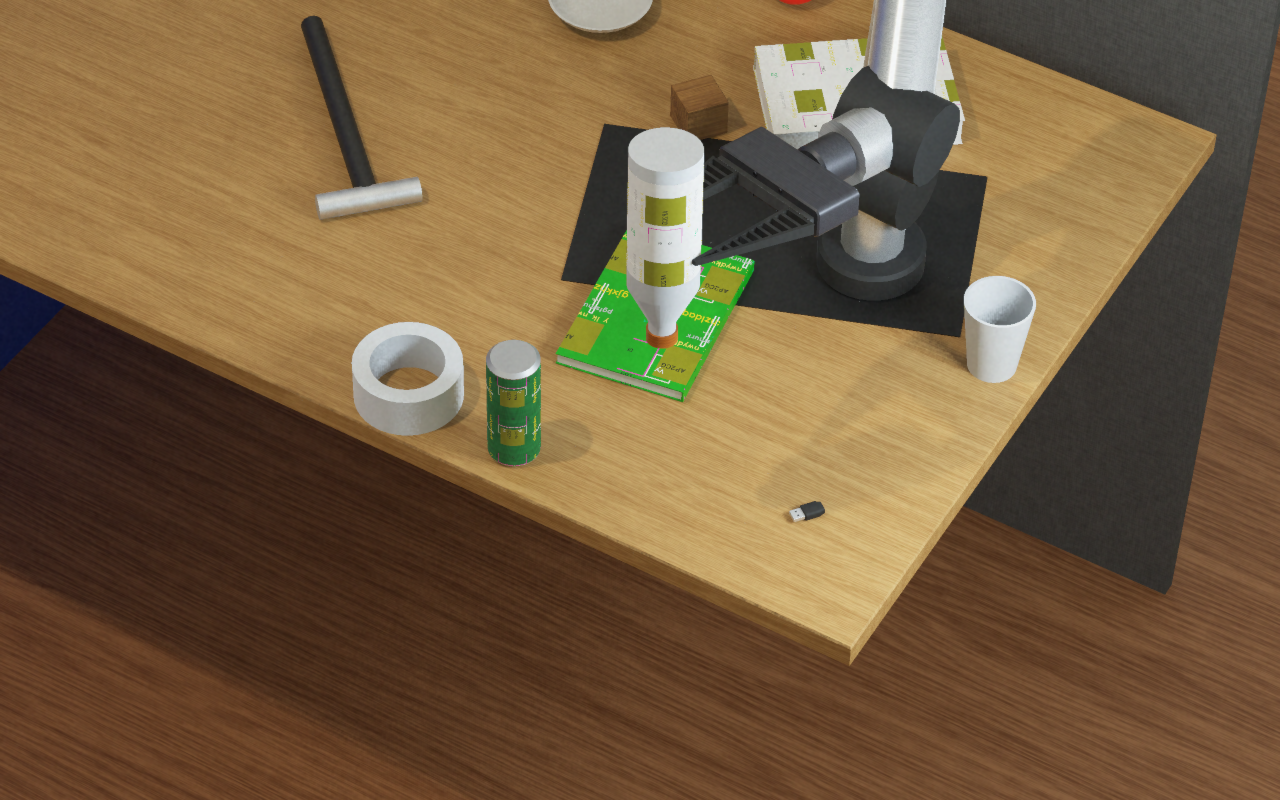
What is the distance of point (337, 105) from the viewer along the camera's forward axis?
398.2 cm

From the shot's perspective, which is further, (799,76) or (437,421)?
(799,76)

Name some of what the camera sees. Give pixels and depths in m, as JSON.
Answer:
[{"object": "book", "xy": [621, 328], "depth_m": 3.776}, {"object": "cup", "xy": [996, 326], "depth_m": 3.682}]

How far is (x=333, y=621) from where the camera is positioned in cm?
465.9

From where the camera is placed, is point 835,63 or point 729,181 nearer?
point 729,181

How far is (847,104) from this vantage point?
3514 millimetres

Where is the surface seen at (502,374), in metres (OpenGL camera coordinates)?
(-0.133, 0.025, -3.571)

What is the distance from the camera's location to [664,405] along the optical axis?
3.727 m

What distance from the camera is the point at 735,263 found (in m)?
3.843

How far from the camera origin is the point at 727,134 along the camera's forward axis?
3999mm

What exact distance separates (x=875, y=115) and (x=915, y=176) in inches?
2.76

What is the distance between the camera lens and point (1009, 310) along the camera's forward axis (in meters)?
3.750

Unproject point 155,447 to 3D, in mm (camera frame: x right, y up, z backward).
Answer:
(-635, -62, -4853)

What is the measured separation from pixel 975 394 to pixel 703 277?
311mm

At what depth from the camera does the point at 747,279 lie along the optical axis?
384.1 centimetres

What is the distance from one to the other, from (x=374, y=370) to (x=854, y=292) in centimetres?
50.4

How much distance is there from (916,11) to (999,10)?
700 millimetres

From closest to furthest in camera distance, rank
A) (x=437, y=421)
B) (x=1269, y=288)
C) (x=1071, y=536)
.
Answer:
1. (x=437, y=421)
2. (x=1071, y=536)
3. (x=1269, y=288)
